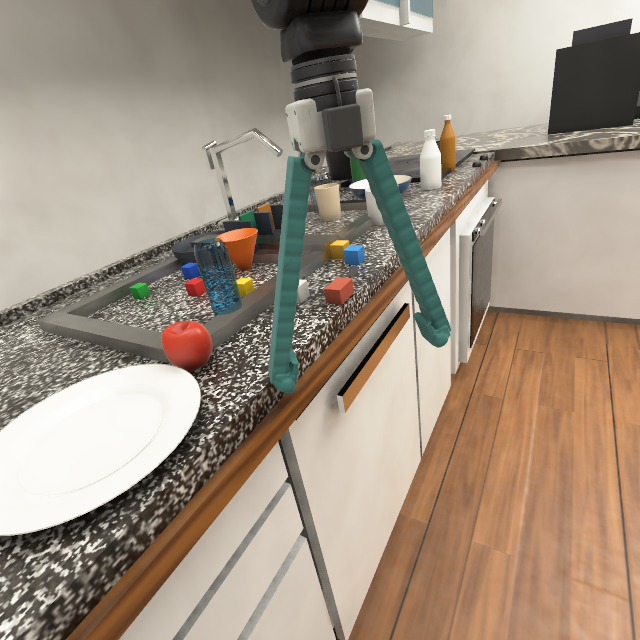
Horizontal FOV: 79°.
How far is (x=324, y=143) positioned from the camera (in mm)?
371

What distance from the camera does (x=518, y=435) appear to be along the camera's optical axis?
150.6 cm

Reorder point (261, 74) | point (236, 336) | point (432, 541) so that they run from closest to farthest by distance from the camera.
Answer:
point (236, 336)
point (432, 541)
point (261, 74)

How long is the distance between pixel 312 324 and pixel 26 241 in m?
1.270

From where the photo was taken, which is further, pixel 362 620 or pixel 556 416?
pixel 556 416

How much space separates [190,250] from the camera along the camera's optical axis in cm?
106.9

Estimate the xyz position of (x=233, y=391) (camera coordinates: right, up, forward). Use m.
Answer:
(-0.113, -0.093, 0.505)

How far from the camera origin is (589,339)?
77.08 inches

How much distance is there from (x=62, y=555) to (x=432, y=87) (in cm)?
325.6

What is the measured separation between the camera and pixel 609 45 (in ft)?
5.706

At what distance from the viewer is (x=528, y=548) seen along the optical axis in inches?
44.94

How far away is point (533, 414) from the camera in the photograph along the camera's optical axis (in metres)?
1.587

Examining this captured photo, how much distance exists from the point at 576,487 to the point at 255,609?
116.0cm

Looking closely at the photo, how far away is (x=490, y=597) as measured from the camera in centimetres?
104.9

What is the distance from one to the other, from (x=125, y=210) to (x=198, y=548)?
1.536m

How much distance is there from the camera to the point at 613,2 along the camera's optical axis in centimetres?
216.0

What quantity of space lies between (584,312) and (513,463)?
1.127 m

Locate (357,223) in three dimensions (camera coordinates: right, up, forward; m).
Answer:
(0.100, 0.258, 1.034)

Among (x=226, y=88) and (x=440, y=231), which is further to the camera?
(x=226, y=88)

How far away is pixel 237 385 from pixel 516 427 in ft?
4.606

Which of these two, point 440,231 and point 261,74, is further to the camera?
point 261,74

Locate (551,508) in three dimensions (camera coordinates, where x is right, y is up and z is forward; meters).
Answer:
(0.740, -0.602, 1.235)

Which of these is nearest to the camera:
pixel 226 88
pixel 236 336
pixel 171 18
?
pixel 236 336
